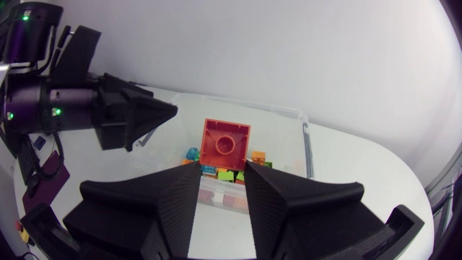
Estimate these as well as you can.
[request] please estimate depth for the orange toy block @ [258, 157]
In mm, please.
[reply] 365 mm
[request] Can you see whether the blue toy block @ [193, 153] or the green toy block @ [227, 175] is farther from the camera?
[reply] The blue toy block
